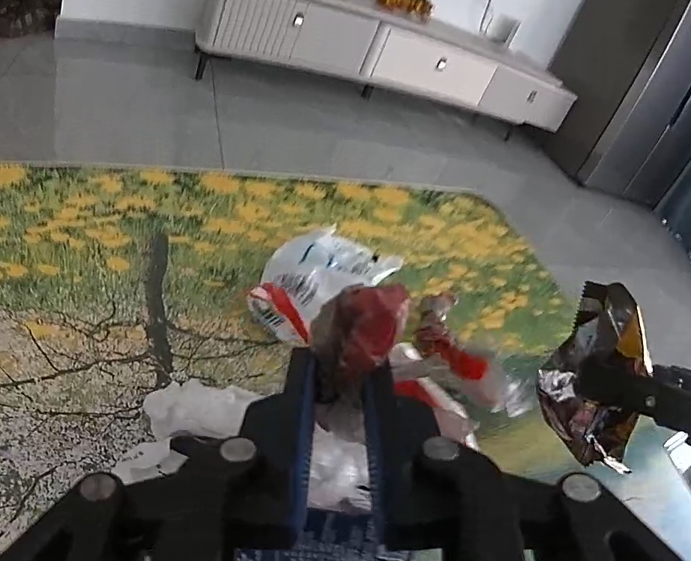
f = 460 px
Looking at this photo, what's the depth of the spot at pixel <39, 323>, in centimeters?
22.9 cm
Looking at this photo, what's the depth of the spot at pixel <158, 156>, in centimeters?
112.3 cm
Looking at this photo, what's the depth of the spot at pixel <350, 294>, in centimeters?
12.5 cm
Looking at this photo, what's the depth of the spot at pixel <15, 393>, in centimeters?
19.5 cm
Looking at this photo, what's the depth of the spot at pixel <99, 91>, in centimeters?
124.5 cm
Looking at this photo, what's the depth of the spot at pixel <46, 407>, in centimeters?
19.9 cm
